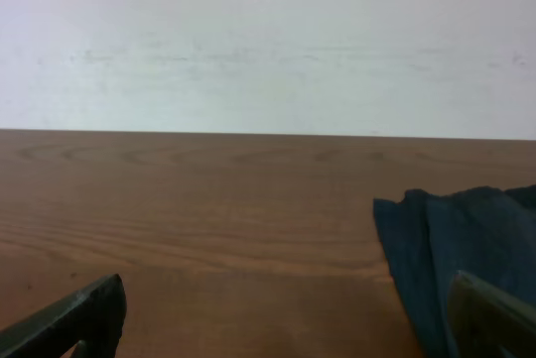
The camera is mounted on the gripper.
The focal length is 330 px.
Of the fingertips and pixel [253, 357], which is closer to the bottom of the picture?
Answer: Pixel [253, 357] is nearer the bottom of the picture than the fingertips.
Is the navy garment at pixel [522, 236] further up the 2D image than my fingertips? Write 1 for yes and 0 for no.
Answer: 1.
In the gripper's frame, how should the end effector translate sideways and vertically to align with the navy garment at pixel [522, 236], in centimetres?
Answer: Go 24.6cm right and 12.1cm down.
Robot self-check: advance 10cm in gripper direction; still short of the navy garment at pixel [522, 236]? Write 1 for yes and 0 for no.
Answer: 1
